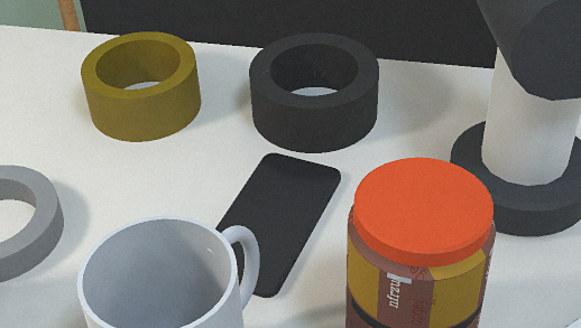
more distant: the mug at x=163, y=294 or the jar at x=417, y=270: the mug
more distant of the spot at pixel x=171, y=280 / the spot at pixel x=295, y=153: the spot at pixel x=295, y=153
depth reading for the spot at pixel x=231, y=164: 28.0 in
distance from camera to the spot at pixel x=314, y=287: 24.0 in
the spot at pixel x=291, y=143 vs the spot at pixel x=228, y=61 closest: the spot at pixel x=291, y=143
